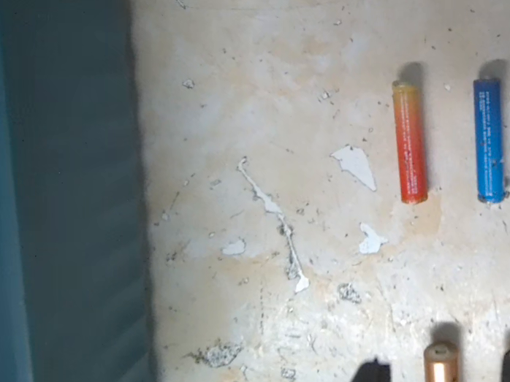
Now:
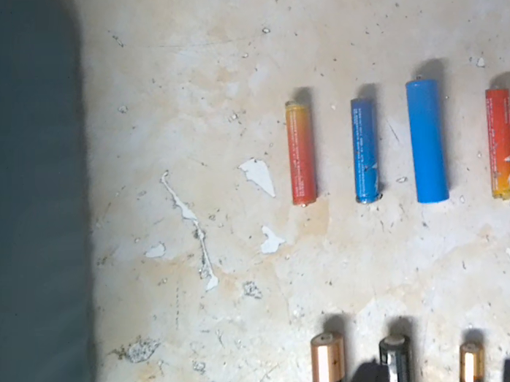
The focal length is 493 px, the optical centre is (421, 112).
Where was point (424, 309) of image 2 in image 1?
out of view
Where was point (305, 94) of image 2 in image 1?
[414, 72]
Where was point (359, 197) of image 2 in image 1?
[483, 196]
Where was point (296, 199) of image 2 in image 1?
[406, 196]
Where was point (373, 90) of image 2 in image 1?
[498, 68]
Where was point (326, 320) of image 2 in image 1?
[436, 329]
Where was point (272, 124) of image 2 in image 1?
[372, 106]
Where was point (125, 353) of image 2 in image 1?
[202, 356]
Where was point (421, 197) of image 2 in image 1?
out of view
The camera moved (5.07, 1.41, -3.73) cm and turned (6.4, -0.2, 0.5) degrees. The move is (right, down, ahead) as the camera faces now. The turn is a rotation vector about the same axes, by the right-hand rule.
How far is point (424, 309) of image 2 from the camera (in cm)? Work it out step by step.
Match in image 1: out of view, so can't triangulate
Estimated depth ≈ 21.8 cm
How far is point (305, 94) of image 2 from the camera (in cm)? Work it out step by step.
Match in image 1: (414, 72)
Lens distortion: small
Without the rotation = (414, 72) rotated by (-6.4, 0.2, -0.5) degrees = (416, 127)
Disparity in x = 416 − 305 = 111 px
Pixels from centre = 416 − 421 = -5 px
Depth = (focal length × move right − pixels from centre × move ahead) ÷ disparity = (493 × 5.07 − (-5) × (-3.73)) ÷ 111 = (2499.51 − 18.65) ÷ 111 = 2480.86 ÷ 111 = 22.4 cm
